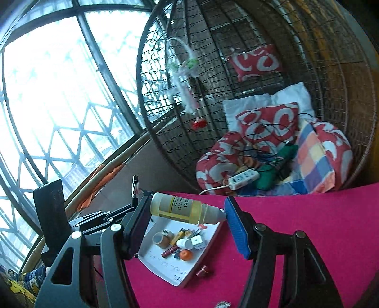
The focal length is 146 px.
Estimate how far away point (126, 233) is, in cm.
7.2
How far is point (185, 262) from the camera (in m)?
0.389
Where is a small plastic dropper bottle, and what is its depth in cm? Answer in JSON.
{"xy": [185, 208], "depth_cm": 11.6}
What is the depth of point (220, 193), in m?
0.586
